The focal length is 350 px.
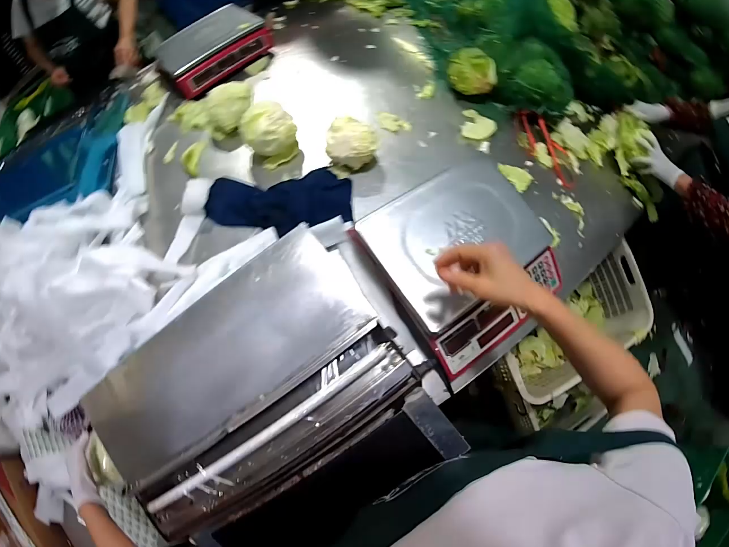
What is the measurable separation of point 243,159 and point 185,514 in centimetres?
72.1

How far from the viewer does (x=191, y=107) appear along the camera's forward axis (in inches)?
29.00

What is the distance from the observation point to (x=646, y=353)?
50.44 inches

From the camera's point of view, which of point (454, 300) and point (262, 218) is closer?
point (454, 300)

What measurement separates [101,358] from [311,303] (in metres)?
0.419

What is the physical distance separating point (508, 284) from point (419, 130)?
1.691ft

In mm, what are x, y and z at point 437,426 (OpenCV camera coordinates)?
(113, 234, 488)

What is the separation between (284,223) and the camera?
25.06 inches

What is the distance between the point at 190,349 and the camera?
44.8 centimetres

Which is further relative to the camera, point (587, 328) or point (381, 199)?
point (381, 199)

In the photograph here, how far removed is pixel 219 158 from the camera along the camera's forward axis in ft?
2.401

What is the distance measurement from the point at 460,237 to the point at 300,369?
12.83 inches

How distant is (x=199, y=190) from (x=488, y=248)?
0.560 metres

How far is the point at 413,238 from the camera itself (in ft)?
1.842

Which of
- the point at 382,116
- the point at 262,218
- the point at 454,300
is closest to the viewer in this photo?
the point at 454,300

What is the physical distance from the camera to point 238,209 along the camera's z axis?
66.4 cm

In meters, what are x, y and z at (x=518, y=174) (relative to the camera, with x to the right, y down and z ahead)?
(0.354, -0.225, 0.717)

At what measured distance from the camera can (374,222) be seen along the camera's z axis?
0.571 metres

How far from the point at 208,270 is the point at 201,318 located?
0.177 m

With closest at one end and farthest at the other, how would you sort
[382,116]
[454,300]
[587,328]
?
1. [587,328]
2. [454,300]
3. [382,116]

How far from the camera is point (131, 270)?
21.67 inches

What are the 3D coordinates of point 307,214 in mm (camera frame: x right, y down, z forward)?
(-105, -107, 628)

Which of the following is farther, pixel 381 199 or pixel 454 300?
pixel 381 199
